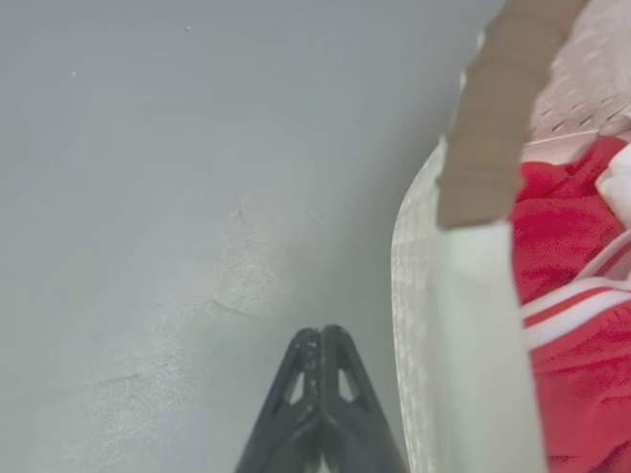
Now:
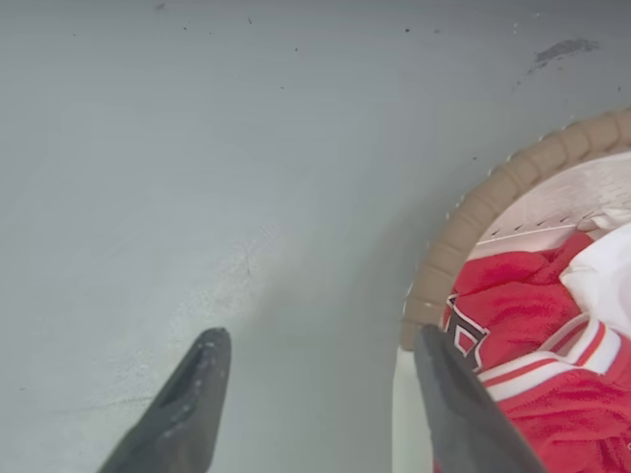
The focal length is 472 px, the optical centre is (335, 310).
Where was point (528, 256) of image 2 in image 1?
[547, 168]
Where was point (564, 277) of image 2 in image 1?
[602, 183]
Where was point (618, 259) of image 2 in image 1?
out of view
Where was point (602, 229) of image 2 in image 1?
out of view
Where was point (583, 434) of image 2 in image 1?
out of view
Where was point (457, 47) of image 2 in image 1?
out of view
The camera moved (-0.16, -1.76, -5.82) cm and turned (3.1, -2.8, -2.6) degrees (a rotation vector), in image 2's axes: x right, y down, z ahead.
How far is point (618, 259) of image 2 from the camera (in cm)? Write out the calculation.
Same point in image 1: out of view, so can't triangulate
Depth by eye ≈ 24.1 cm
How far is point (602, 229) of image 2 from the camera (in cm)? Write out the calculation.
Same point in image 1: out of view, so can't triangulate
Depth by eye ≈ 25.3 cm
